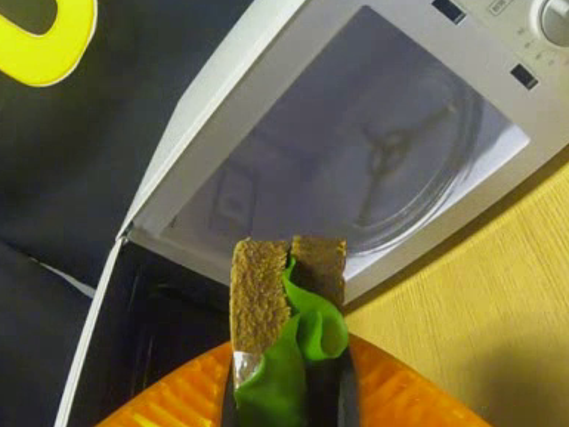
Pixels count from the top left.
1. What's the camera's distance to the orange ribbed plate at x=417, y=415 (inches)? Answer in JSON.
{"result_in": 3.9}
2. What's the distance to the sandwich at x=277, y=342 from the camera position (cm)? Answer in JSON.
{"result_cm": 12.1}
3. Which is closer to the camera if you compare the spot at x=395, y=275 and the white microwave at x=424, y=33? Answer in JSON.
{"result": "white microwave at x=424, y=33"}
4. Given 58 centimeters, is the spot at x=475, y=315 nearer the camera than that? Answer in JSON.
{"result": true}
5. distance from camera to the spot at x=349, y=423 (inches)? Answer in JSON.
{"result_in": 3.8}
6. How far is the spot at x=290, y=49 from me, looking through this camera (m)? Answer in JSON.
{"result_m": 0.243}
